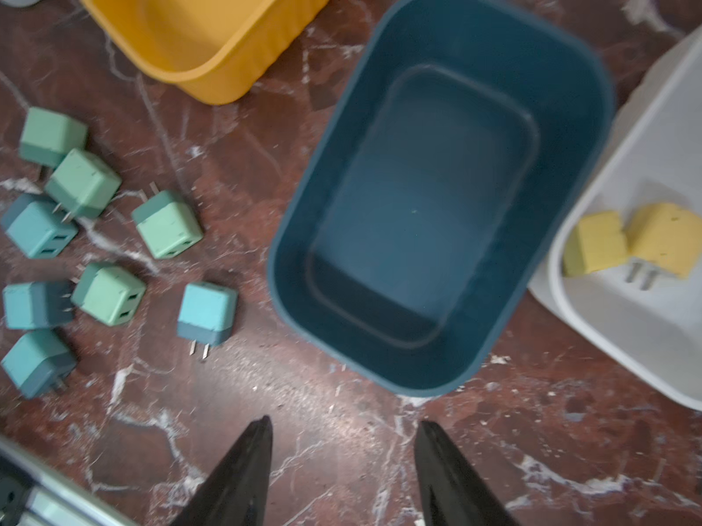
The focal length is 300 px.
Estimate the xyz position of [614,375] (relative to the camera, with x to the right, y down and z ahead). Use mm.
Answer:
(223, 90, 259)

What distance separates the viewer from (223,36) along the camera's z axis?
27.0 cm

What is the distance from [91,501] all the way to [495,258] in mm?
452

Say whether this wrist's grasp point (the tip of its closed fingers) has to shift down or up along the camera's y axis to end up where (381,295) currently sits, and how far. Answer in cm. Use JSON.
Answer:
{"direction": "up", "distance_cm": 2.4}

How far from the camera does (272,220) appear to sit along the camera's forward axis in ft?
0.90

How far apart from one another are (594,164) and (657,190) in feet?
0.37

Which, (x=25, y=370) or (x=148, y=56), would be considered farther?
(x=25, y=370)

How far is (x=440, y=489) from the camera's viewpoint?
7.5cm

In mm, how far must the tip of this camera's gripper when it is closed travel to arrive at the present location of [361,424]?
201

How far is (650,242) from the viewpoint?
0.23 meters

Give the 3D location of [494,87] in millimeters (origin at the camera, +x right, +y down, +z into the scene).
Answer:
(117, -135, 248)

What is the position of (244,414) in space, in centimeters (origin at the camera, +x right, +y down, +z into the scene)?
(-10.4, 13.7, 28.2)

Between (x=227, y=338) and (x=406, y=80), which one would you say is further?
(x=227, y=338)

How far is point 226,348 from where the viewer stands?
28.2cm

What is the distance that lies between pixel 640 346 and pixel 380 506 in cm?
25.7

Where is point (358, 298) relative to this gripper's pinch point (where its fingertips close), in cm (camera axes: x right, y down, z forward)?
(0.9, -2.1, 17.2)

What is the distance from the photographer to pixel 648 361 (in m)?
0.23

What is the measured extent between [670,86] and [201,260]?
1.202 ft

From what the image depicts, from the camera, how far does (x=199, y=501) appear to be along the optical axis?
2.42 inches

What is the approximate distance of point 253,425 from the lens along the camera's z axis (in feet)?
0.28

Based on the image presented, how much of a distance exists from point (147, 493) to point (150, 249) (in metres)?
0.23

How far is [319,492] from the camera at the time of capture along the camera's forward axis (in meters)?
0.28

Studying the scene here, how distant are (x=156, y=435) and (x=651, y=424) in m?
0.45

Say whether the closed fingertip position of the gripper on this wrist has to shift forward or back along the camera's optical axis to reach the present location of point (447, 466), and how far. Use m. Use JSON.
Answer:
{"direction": "back", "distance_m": 0.022}
